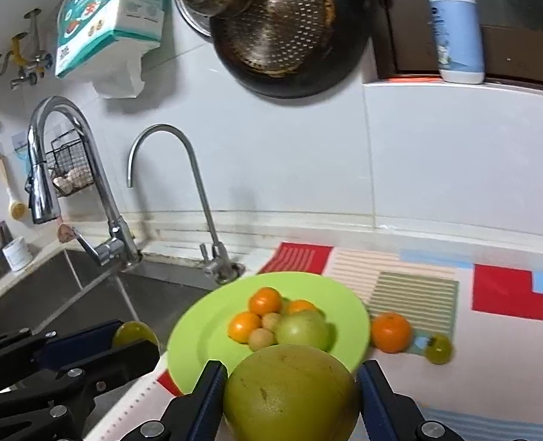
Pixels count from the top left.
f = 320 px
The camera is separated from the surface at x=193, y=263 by 0.58 m.
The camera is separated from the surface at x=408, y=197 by 0.41 m.
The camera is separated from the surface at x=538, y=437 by 0.15 m.
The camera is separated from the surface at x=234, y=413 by 0.09 m.
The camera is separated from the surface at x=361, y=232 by 0.45 m.
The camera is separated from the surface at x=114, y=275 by 0.63 m.
